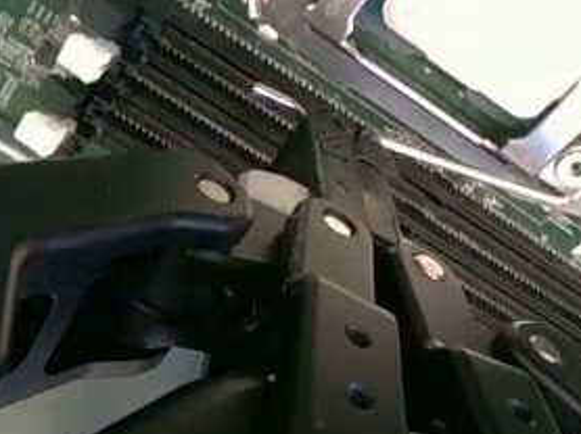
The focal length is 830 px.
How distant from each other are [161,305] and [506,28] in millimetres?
86

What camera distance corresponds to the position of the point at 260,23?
0.16 metres

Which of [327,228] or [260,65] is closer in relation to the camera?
[327,228]

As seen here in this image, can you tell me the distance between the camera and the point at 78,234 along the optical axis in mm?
90

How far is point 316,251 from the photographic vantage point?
11.0 cm

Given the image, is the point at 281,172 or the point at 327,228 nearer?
the point at 327,228

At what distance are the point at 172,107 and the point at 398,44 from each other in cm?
4.8

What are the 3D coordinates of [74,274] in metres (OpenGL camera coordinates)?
(-0.024, -0.006, -0.092)

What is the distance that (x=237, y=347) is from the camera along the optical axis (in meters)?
0.11

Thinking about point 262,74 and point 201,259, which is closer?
point 201,259

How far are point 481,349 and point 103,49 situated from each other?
0.290ft

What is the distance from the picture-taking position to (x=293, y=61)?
0.17m

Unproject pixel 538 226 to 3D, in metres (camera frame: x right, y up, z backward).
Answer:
(0.055, -0.002, -0.185)

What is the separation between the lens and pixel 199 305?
0.11 meters

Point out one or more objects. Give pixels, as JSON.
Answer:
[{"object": "thin wire locking lever", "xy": [477, 172]}]

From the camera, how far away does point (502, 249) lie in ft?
0.62

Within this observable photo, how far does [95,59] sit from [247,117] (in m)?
0.04

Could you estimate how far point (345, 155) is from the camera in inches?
5.79
